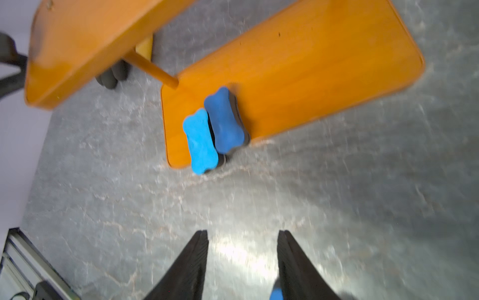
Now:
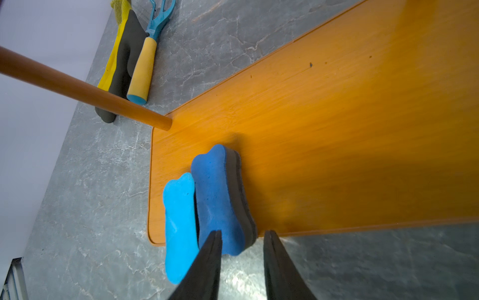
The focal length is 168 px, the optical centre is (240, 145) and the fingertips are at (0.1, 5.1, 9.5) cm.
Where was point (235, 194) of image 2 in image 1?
[236, 116]
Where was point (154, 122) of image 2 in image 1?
[166, 79]
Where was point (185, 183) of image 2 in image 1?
[200, 115]
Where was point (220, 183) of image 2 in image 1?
[226, 109]
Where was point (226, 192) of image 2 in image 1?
[231, 113]
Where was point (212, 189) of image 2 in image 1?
[221, 113]
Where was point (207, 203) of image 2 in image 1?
[218, 122]
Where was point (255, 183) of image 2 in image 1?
[247, 111]
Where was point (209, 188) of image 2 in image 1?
[218, 113]
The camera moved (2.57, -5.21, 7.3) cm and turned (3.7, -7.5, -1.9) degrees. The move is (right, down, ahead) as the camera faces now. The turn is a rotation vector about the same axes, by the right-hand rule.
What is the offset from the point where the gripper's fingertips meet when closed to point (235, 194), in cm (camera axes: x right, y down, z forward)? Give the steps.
Match in image 1: (236, 116)
Lens distortion: small, but non-square pixels can throw off triangulation
Depth ≈ 11.9 cm
Right of the camera ≈ -0.4 cm
Down from the camera ≈ 3.2 cm
From the fingertips = (right, down, depth) - fingertips = (-0.4, 3.2, 11.9) - (0.1, 5.1, 9.5) = (-0.5, -1.9, 2.4) cm
If I closed now, would that point be between the fingertips? no
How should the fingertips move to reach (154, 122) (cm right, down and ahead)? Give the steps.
Match in image 1: (166, 79)
Lens distortion: small
Corrected for the turn = (166, 79) rotated by (-3.7, 7.5, 1.9) degrees = (194, 92)
Parallax in x = 194 - 154 = 40 px
Pixels from centre = 194 - 240 = -46 px
Depth = (focal length · move right - pixels from centre · move ahead) / parallax = (168 · 2.57 - (-46) · 7.3) / 40 = (431.76 - (-335.8)) / 40 = 767.56 / 40 = 19.2 cm
Right of the camera = (x - centre x) · depth / focal length = (154 - 240) · 19.2 / 168 = -9.8 cm
Down from the camera = (y - centre y) · depth / focal length = (122 - 145) · 19.2 / 168 = -2.6 cm
From the fingertips = (right, down, depth) - fingertips = (-9.8, -2.6, 19.2) - (0.1, 5.1, 9.5) = (-9.9, -7.7, 9.7) cm
If I closed now, would that point be between the fingertips? no
